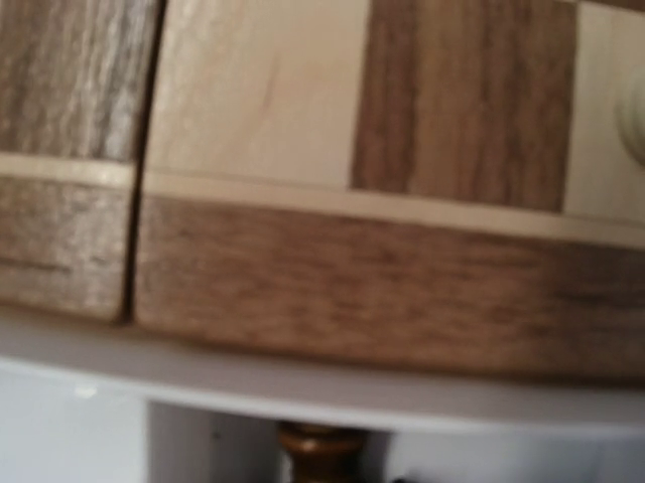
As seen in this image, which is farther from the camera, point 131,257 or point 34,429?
point 34,429

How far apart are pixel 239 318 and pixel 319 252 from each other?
1.4 cm

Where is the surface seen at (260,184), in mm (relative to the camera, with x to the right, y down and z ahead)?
(-8, -8, 68)

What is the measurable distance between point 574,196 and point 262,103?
4.4 centimetres

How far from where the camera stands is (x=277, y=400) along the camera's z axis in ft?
0.198

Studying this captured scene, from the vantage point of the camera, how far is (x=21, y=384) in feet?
0.330

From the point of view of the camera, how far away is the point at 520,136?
0.213 feet

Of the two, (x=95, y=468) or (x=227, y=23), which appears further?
(x=95, y=468)

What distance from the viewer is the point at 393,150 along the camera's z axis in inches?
2.61

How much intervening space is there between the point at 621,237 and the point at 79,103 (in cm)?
7.9

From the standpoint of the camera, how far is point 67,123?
70 millimetres

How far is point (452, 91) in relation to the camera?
0.214 feet

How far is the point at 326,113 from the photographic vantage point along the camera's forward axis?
0.067 metres

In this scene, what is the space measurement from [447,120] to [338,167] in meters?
0.016

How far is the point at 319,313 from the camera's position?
0.068 m

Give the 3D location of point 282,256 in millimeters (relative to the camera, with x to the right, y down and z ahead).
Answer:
(-5, 2, 68)

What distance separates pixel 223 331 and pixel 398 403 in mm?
26

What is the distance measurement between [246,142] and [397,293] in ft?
0.093

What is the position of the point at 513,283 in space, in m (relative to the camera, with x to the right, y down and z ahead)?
(0.026, 0.006, 0.066)

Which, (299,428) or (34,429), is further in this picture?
(34,429)

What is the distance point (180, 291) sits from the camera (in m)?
0.070
